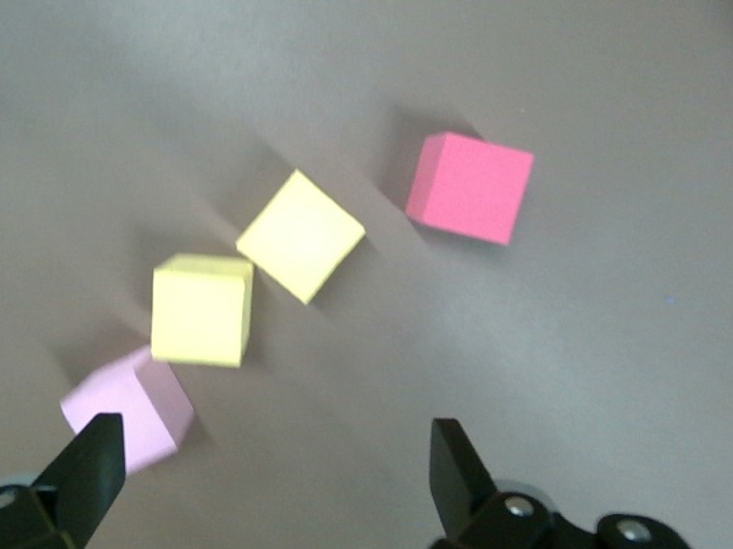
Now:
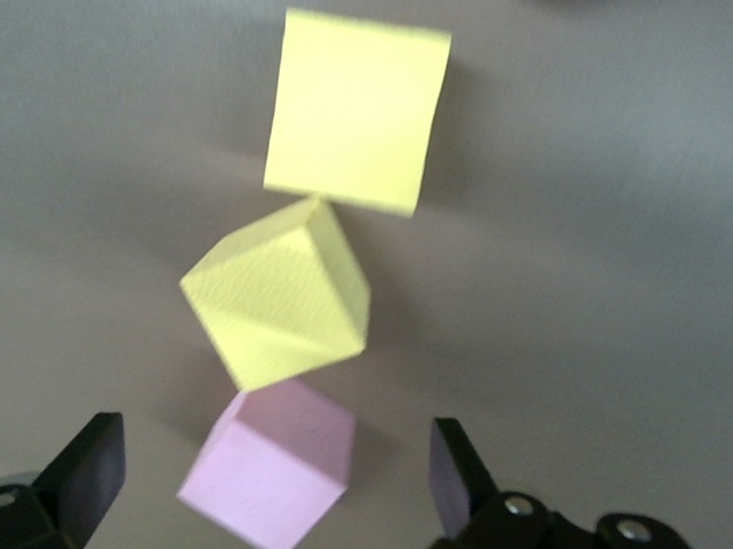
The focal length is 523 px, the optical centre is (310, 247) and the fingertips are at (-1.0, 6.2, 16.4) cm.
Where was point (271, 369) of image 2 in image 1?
[176, 349]
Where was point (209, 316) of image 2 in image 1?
[157, 301]
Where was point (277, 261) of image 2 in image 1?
[218, 289]
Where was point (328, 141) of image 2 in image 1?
[283, 244]
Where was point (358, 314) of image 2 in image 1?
[243, 343]
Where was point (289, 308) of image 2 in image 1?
[209, 320]
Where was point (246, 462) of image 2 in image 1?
[122, 400]
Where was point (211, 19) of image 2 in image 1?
[245, 129]
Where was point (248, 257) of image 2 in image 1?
[202, 278]
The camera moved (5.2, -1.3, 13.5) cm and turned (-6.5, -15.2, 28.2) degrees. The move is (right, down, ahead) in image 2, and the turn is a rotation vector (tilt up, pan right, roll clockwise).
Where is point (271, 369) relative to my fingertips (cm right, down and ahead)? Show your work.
Same point in image 1: (176, 349)
Lens distortion: small
With the camera's turn undone = (176, 349) rotated by (6.5, 15.2, -28.2) degrees = (361, 305)
Parallax in x = 361 − 271 = 90 px
Pixels from centre = 361 − 310 = 51 px
Depth = (focal length × move right − pixels from centre × move ahead) ÷ parallax = (523 × 5.2 − 51 × 13.5) ÷ 90 = (2719.6 − 688.5) ÷ 90 = 2031.1 ÷ 90 = 22.6 cm
Right of the camera = (x − centre x) × depth ÷ focal length = (271 − 310) × 22.6 ÷ 523 = -1.7 cm
Down from the camera = (y − centre y) × depth ÷ focal length = (369 − 247) × 22.6 ÷ 523 = 5.3 cm
Offset = (right, down, depth) − fingertips = (-1.7, 5.3, 22.6) − (-1.0, 6.2, 16.4) = (-0.7, -0.9, 6.2) cm
Would the fingertips close on that exact spot? no
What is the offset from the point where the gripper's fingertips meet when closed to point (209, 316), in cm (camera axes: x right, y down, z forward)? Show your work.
Same point in image 1: (157, 301)
Lens distortion: small
With the camera's turn undone = (157, 301) rotated by (6.5, 15.2, -28.2) degrees = (323, 273)
Parallax in x = 323 − 209 = 114 px
Pixels from centre = 323 − 310 = 13 px
Depth = (focal length × move right − pixels from centre × move ahead) ÷ parallax = (523 × 5.2 − 13 × 13.5) ÷ 114 = (2719.6 − 175.5) ÷ 114 = 2544.1 ÷ 114 = 22.3 cm
Right of the camera = (x − centre x) × depth ÷ focal length = (209 − 310) × 22.3 ÷ 523 = -4.3 cm
Down from the camera = (y − centre y) × depth ÷ focal length = (316 − 247) × 22.3 ÷ 523 = 2.9 cm
Offset = (right, down, depth) − fingertips = (-4.3, 2.9, 22.3) − (-1.0, 6.2, 16.4) = (-3.3, -3.3, 5.9) cm
Would the fingertips close on that exact spot? no
